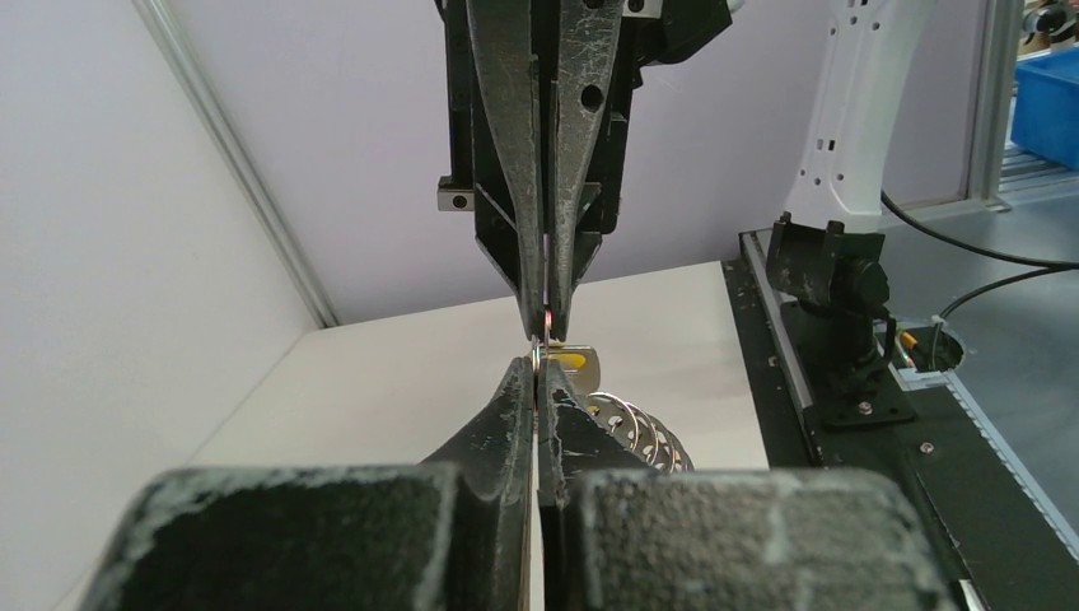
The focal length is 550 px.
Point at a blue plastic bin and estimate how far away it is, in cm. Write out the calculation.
Location: (1046, 75)
Endpoints: (1045, 57), (1045, 158)
Apparent size = 158 - 57 = 101 px
Physical size ~ 13.6 cm
Depth = focal length * physical size / apparent size = 550 * 13.6 / 101 = 74.1 cm
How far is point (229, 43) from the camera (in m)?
0.777
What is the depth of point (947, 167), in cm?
71.1
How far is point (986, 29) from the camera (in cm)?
62.1
